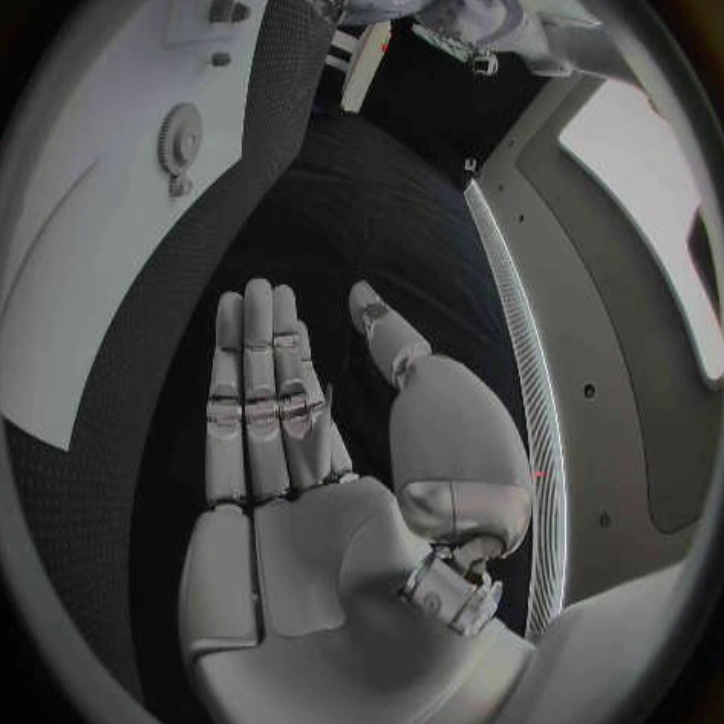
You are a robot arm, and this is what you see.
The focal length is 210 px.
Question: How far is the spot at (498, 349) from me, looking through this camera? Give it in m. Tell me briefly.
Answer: About 1.40 m from the camera.

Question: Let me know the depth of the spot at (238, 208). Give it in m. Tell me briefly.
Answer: The spot at (238, 208) sits about 0.31 m away.

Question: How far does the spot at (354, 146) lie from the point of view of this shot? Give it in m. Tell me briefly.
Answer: 1.48 m.

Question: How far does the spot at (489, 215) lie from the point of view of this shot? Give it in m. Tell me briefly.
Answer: 1.97 m.

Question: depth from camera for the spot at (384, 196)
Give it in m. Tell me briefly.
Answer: 1.35 m.

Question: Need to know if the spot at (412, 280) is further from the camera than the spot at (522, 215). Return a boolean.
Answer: False

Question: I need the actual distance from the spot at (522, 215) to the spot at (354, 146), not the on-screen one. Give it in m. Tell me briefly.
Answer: Around 1.73 m, point to point.

